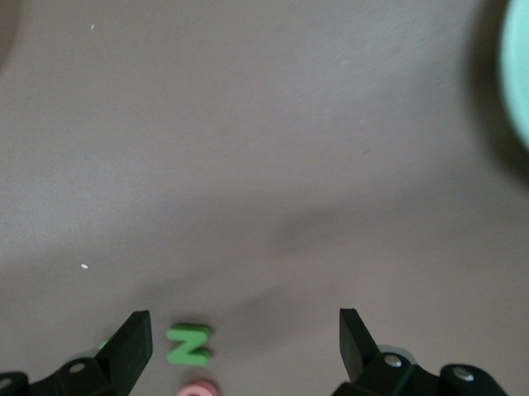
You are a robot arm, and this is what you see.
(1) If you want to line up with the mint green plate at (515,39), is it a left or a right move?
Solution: The answer is right.
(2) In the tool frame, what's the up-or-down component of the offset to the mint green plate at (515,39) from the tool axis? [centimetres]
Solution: Looks like 15.2 cm up.
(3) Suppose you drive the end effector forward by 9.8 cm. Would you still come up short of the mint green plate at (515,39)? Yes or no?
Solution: No.
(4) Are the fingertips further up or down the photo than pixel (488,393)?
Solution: The fingertips are further up in the photo.
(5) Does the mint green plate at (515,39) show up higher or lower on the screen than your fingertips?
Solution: The mint green plate at (515,39) is higher in the picture.
